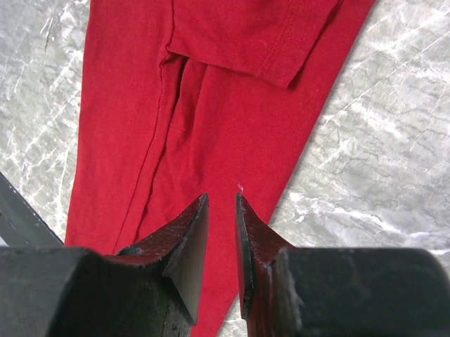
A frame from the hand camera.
> What's the distance from the claw tips to the red cloth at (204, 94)?
Distance is 4.5 inches.
